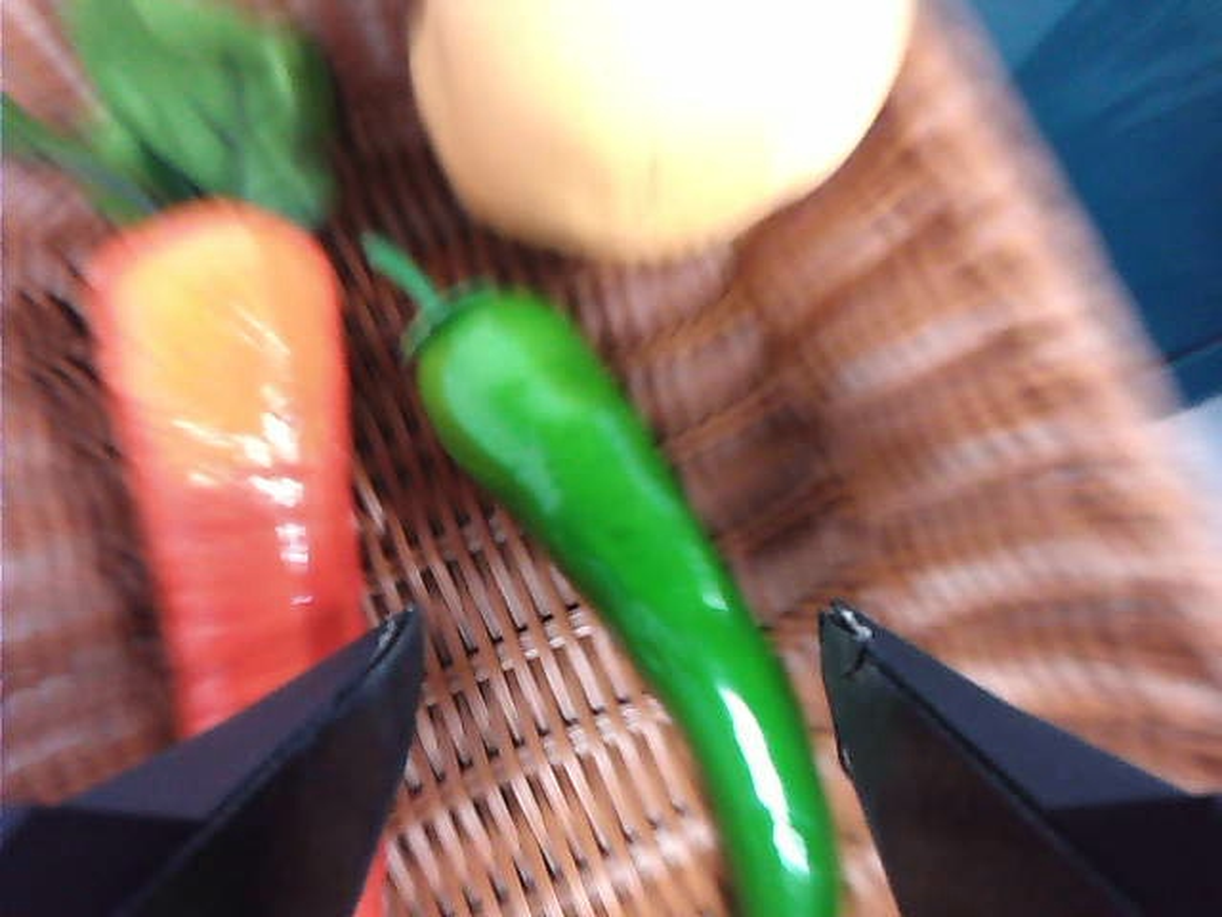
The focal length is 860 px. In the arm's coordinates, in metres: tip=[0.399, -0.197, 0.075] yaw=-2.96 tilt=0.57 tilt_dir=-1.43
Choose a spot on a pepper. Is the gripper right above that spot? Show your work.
Pepper: pixel (606, 545)
Going straight down, the gripper lands at: (622, 636)
Gap right in the image ≈ -0.003 m
Gap up in the image ≈ 0.016 m
Image right, in the arm's axes = (cos(yaw), sin(yaw)) = (cos(-2.96), sin(-2.96)) = (-0.984, -0.181)
Image up, in the arm's axes = (-sin(yaw), cos(yaw)) = (0.181, -0.984)
Move = gap right × image right + gap up × image up = -0.003 × (-0.984, -0.181) + 0.016 × (0.181, -0.984) = (0.006, -0.015) m
Target = tip + move = (0.399, -0.197) + (0.006, -0.015) = (0.405, -0.212) m
Distance to move = √(0.006² + (-0.015)²) = 0.016 m
Lined up (within 0.02 m)? 0.016 < 0.02, so yes
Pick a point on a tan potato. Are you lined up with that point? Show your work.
Tan potato: pixel (657, 104)
Going straight down, the gripper lands at: (622, 636)
Gap right in the image ≈ 0.005 m
Gap up in the image ≈ 0.084 m
Image right, in the arm's axes = (cos(yaw), sin(yaw)) = (cos(-2.96), sin(-2.96)) = (-0.984, -0.181)
Image up, in the arm's axes = (-sin(yaw), cos(yaw)) = (0.181, -0.984)
Move = gap right × image right + gap up × image up = 0.005 × (-0.984, -0.181) + 0.084 × (0.181, -0.984) = (0.010, -0.084) m
Target = tip + move = (0.399, -0.197) + (0.010, -0.084) = (0.409, -0.281) m
Distance to move = √(0.010² + (-0.084)²) = 0.085 m
Lined up (within 0.02 m)? 0.085 ≥ 0.02, so no
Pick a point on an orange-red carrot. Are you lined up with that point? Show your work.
Orange-red carrot: pixel (226, 449)
Going straight down, the gripper lands at: (622, 636)
Gap right in the image ≈ -0.070 m
Gap up in the image ≈ 0.033 m
Image right, in the arm's axes = (cos(yaw), sin(yaw)) = (cos(-2.96), sin(-2.96)) = (-0.984, -0.181)
Image up, in the arm's axes = (-sin(yaw), cos(yaw)) = (0.181, -0.984)
Move = gap right × image right + gap up × image up = -0.070 × (-0.984, -0.181) + 0.033 × (0.181, -0.984) = (0.075, -0.020) m
Target = tip + move = (0.399, -0.197) + (0.075, -0.020) = (0.474, -0.217) m
Distance to move = √(0.075² + (-0.020)²) = 0.078 m
Lined up (within 0.02 m)? 0.078 ≥ 0.02, so no
